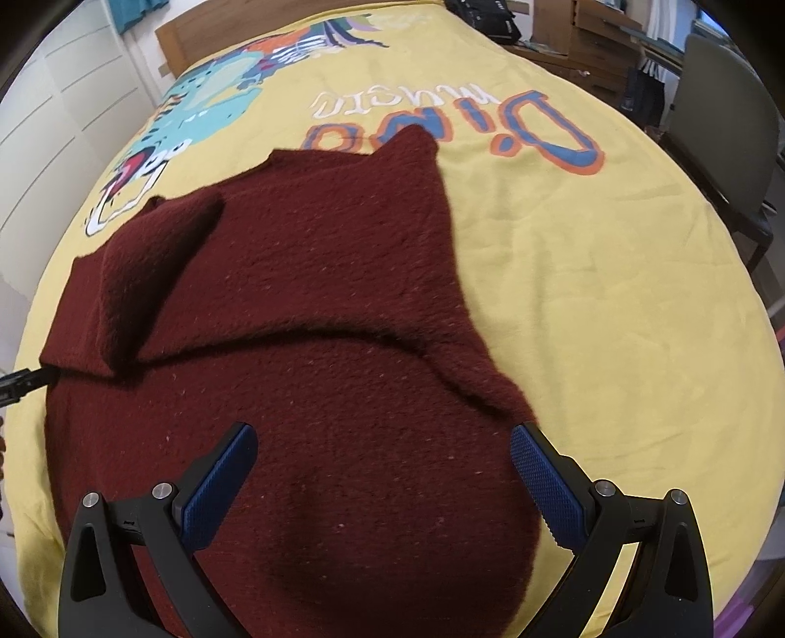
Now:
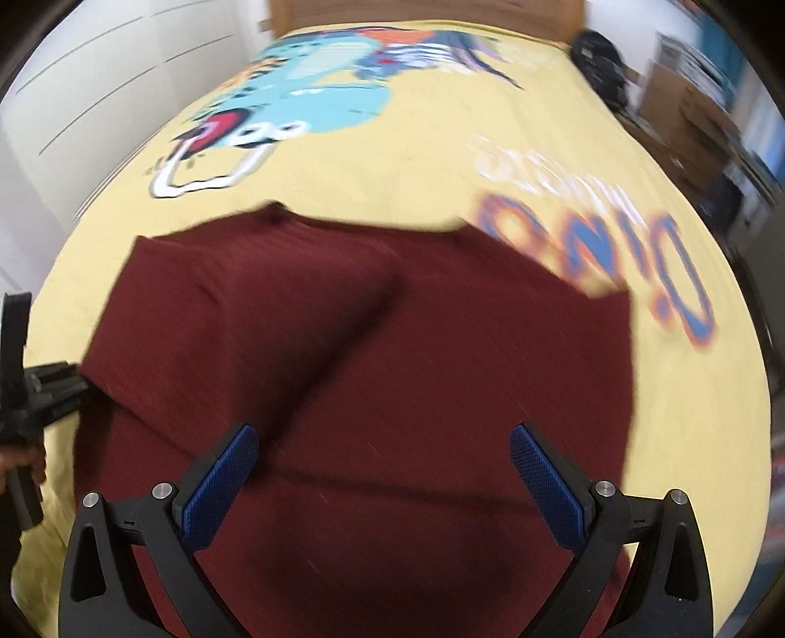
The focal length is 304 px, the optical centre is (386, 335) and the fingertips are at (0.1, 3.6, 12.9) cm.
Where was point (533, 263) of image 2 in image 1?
[338, 154]
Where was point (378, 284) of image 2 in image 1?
[199, 209]
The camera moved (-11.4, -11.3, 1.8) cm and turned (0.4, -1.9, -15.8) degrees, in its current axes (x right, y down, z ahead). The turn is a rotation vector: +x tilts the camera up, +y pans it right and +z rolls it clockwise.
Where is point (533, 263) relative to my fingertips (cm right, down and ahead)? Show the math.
In image 1: (338, 154)
Lens distortion: too large to triangulate
Estimated depth ≈ 22.4 cm
Right of the camera ≈ 12.0 cm
Down from the camera ≈ -5.9 cm
Offset = (right, down, depth) - fingertips = (12.0, -5.9, 22.4) - (0.1, 3.6, 12.9) = (11.9, -9.5, 9.5) cm
Would closing now pinch that exact spot? no
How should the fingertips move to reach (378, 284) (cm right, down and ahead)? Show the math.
In image 1: (199, 209)
Lens distortion: too large to triangulate
Estimated depth ≈ 19.8 cm
Right of the camera = (x - centre x) · depth / focal length = (378 - 386) · 19.8 / 304 = -0.5 cm
Down from the camera = (y - centre y) · depth / focal length = (284 - 335) · 19.8 / 304 = -3.3 cm
Offset = (right, down, depth) - fingertips = (-0.5, -3.3, 19.8) - (0.1, 3.6, 12.9) = (-0.6, -6.9, 6.9) cm
Would closing now pinch that exact spot? no
